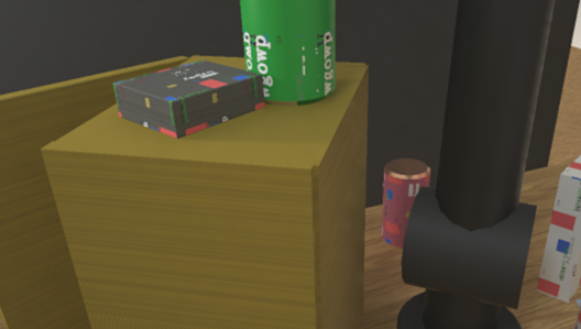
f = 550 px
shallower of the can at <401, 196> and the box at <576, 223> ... The box
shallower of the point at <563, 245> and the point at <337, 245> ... The point at <337, 245>
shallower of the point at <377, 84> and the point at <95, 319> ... The point at <95, 319>
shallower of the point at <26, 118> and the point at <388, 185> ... The point at <26, 118>
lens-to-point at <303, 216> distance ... 0.362 m
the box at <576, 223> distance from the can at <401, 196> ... 0.232 m
